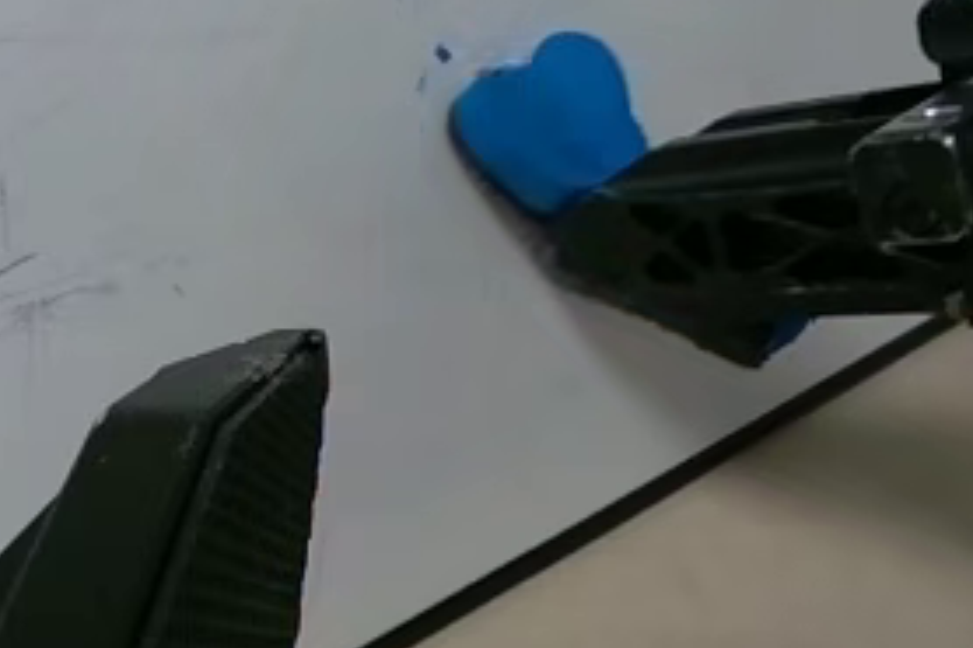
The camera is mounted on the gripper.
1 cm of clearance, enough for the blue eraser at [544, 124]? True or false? False
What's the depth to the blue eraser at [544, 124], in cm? 22.8
